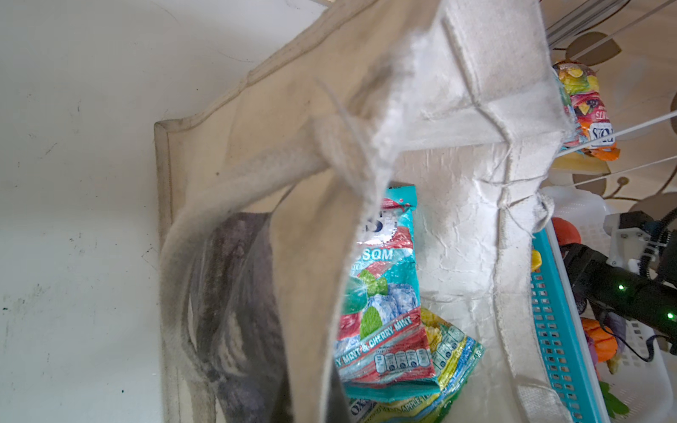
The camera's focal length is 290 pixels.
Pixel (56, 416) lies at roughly 21 cm from the camera.
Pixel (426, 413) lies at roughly 24 cm from the camera.
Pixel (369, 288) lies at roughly 25 cm from the camera.
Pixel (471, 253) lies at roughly 26 cm from the camera.
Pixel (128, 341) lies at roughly 24 cm from the camera.
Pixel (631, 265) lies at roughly 48 cm from the camera.
